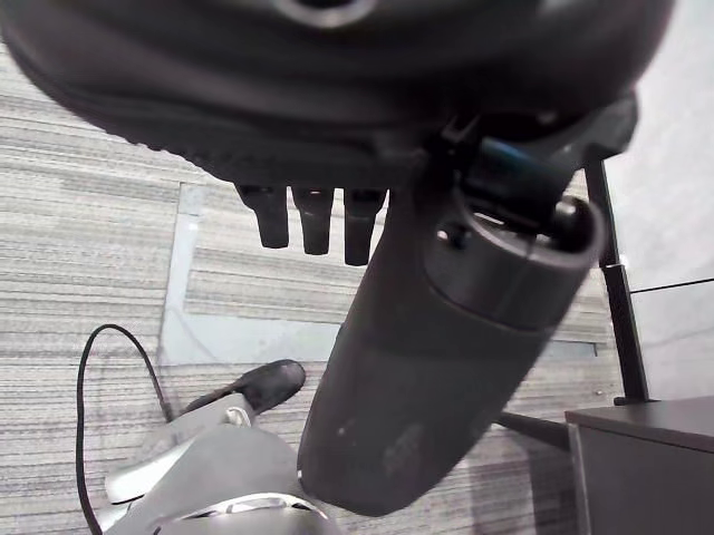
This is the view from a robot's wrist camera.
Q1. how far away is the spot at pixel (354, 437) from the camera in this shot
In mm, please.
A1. 99 mm

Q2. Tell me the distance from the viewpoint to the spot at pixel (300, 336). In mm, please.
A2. 626 mm

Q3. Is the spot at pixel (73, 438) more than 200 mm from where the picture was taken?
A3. yes

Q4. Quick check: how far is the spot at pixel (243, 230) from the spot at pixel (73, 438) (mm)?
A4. 408 mm

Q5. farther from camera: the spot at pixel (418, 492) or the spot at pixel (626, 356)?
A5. the spot at pixel (626, 356)

